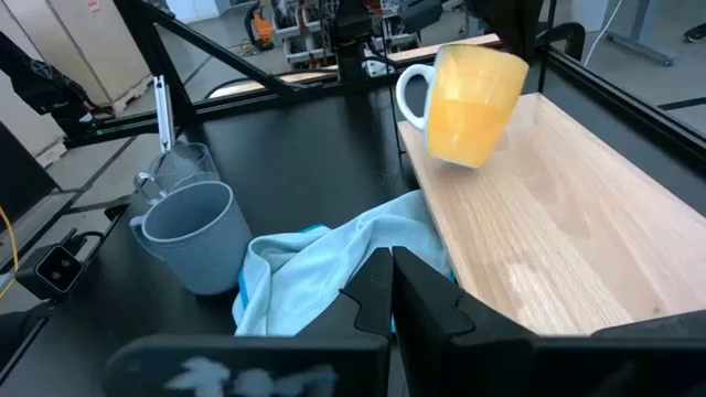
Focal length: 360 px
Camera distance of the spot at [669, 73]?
Seen from the camera, the spot at [669, 73] lies at a depth of 7.4 feet.
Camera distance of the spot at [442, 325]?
Seen from the camera, the spot at [442, 325] lies at a depth of 0.2 feet.
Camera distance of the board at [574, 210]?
Seen from the camera, the board at [574, 210] lies at a depth of 1.0 feet.
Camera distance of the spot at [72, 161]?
Seen from the camera, the spot at [72, 161] lies at a depth of 8.8 feet.
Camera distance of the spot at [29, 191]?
Seen from the camera, the spot at [29, 191] lies at a depth of 7.1 feet.
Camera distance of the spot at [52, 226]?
Seen from the camera, the spot at [52, 226] lies at a depth of 6.7 feet.
